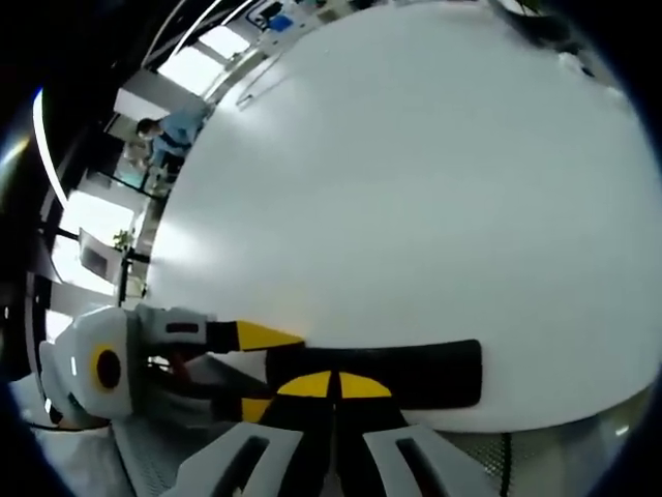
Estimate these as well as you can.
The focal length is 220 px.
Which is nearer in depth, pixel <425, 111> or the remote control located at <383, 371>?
The remote control located at <383, 371>, by the look of it.
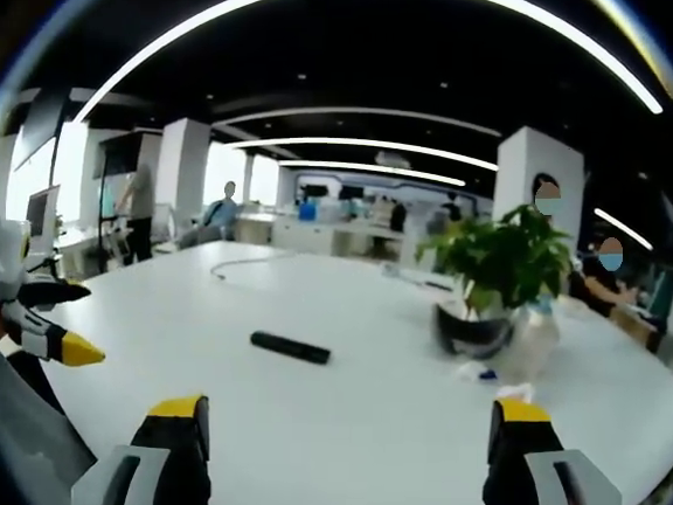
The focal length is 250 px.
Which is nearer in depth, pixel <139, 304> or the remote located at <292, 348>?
The remote located at <292, 348>, by the look of it.
